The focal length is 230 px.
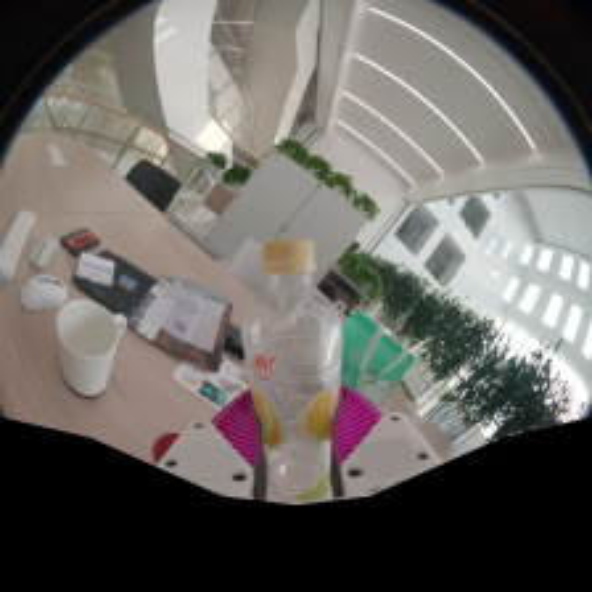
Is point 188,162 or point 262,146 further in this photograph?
point 262,146

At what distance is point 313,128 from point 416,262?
18.999 feet

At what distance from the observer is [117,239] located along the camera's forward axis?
19.64 inches

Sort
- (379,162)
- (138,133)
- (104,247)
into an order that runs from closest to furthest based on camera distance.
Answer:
1. (104,247)
2. (138,133)
3. (379,162)

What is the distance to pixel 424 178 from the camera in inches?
240.50

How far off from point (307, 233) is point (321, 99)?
5.863 meters

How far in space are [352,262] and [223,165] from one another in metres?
2.317

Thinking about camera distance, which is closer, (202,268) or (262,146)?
(202,268)

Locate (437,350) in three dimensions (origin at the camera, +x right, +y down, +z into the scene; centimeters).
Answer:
(197.7, 77.3, 273.4)

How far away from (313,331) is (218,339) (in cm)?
41.7

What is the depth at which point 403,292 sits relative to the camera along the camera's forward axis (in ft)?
13.820

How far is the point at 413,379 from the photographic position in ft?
9.364

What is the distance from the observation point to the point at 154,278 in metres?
0.495

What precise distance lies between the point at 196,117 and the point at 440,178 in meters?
6.815

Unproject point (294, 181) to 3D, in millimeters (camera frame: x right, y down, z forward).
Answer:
(-18, -1471, 2739)

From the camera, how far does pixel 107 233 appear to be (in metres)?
0.471

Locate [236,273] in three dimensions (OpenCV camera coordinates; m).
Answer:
(-0.271, -0.098, 1.028)

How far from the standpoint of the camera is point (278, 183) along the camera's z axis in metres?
2.754

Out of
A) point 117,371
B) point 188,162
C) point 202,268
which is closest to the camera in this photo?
point 117,371

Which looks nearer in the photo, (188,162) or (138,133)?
(138,133)

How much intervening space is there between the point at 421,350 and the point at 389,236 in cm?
504.4

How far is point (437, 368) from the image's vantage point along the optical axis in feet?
8.368

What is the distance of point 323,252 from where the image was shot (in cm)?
293.8
